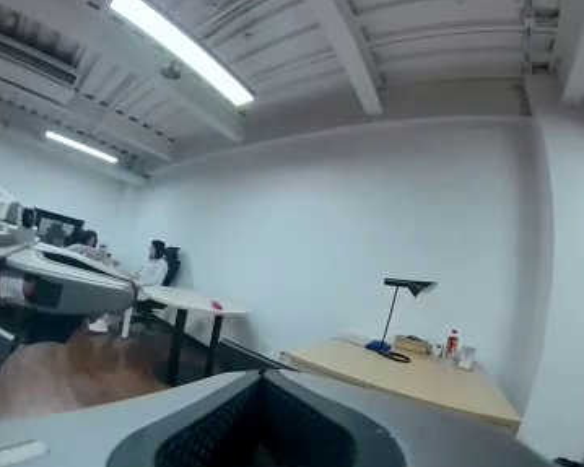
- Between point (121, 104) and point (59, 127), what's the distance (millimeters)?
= 2110
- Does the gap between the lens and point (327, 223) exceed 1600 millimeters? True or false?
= True.
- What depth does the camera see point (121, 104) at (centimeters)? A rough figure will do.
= 299
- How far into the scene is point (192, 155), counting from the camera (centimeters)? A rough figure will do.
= 373
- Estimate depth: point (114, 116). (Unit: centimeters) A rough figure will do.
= 313
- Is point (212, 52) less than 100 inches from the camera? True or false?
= True.
